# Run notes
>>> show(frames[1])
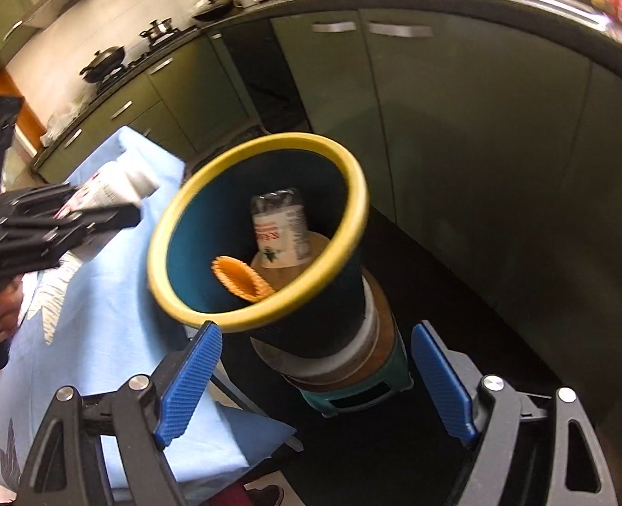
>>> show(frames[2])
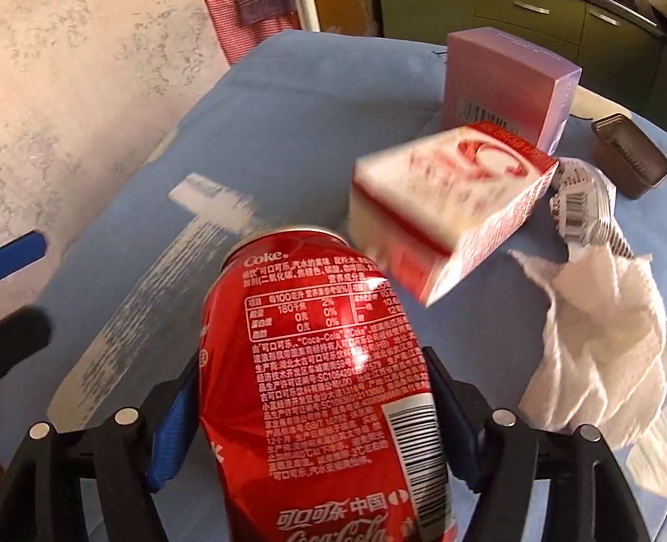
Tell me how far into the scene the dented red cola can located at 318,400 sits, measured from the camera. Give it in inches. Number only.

3

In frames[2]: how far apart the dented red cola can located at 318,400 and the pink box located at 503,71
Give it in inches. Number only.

8

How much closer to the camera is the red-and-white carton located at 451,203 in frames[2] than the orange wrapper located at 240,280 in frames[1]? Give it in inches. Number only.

7

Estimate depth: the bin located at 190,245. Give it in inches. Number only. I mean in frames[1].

13

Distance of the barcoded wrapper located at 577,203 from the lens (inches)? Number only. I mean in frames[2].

5

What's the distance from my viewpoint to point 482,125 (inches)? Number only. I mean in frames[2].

6

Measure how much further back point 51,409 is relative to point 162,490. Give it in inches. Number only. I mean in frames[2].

1

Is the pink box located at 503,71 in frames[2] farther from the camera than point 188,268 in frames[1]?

no

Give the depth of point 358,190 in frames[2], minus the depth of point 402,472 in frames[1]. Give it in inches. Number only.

-16

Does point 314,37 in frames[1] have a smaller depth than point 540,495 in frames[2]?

no

